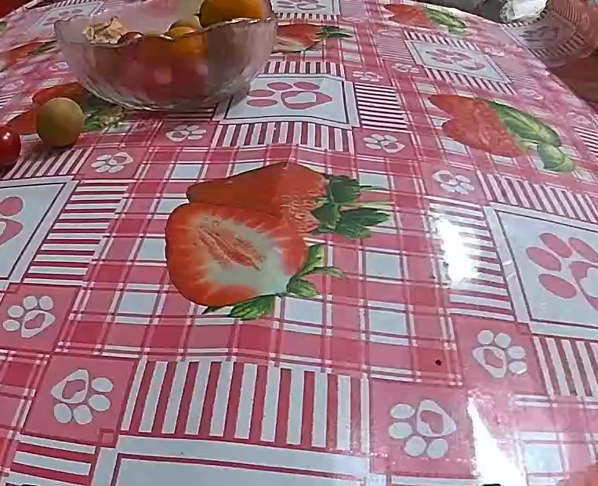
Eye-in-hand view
Along the optical axis, what's the offset from the spot at (125,288) to the spot at (469,130) (centimeters)? Round it. Write numbers in words.
Eleven centimetres
Report the point-to-point distance between the spot at (150,318) and the spot at (366,472). [centimeters] Round it. Write numbers in words.
Eight centimetres
Of the two, the spot at (366,472) and the spot at (225,223), which is closest to the camera?
The spot at (366,472)
